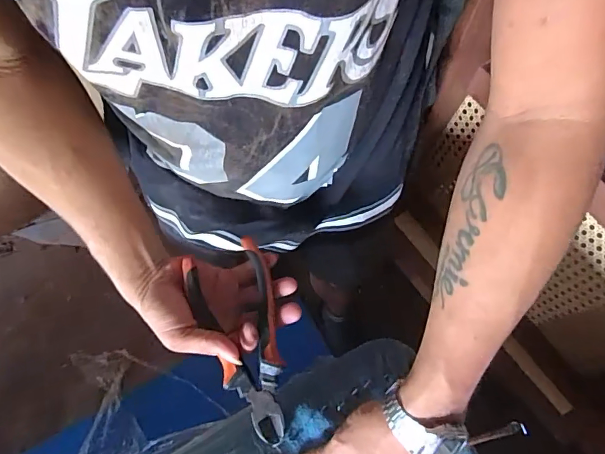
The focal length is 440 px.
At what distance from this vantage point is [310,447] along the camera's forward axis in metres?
0.369

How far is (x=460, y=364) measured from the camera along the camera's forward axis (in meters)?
0.287

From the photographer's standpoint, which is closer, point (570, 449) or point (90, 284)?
point (570, 449)

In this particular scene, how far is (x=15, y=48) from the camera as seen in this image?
30.6 cm

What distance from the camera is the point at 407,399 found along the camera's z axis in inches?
11.94

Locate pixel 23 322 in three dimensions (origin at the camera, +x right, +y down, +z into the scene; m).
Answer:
(-0.774, 0.265, 1.206)

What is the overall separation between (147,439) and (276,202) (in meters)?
0.899

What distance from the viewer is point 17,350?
1.176m

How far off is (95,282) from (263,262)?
1.011m

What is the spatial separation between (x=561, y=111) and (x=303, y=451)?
31.5 centimetres

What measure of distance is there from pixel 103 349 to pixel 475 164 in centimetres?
114.8

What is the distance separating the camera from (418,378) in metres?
0.302

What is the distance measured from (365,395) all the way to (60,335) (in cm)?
109.0

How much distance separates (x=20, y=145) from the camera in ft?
1.073

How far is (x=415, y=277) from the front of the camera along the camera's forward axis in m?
0.803

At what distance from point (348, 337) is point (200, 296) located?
2.507 ft

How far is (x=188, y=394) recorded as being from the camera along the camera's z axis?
43.74 inches

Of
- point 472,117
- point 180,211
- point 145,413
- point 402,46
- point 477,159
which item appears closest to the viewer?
point 477,159

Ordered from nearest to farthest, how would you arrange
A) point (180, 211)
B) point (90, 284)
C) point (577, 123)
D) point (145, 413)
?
point (577, 123) < point (180, 211) < point (145, 413) < point (90, 284)

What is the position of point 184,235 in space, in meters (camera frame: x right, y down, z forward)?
(-0.148, 0.010, 0.551)

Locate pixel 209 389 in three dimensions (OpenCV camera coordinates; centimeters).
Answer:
(-23.8, 41.6, 111.8)

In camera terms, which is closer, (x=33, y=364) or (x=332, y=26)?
(x=332, y=26)

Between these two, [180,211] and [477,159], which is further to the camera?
[180,211]
